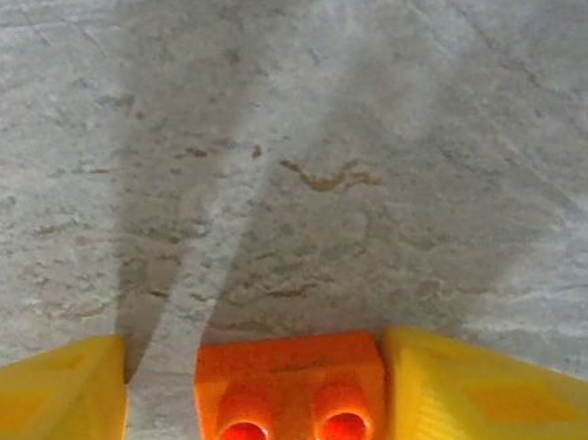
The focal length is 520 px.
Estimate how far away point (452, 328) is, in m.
0.092
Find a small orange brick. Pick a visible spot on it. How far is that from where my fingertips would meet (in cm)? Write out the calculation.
Where the fingertips would meet: pixel (254, 358), depth ≈ 9.3 cm
Small orange brick: pixel (290, 407), depth ≈ 8.6 cm
Ahead = object depth - fingertip depth = 8.6 - 9.3 = -0.7 cm
Right of the fingertips ≈ 0.6 cm
Down from the fingertips ≈ 0.5 cm
Straight-line distance = √(ahead² + right² + down²) = √((-0.7)² + 0.6² + 0.5²) = 1.0 cm
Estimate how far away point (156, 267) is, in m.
0.088
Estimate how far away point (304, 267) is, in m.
0.089
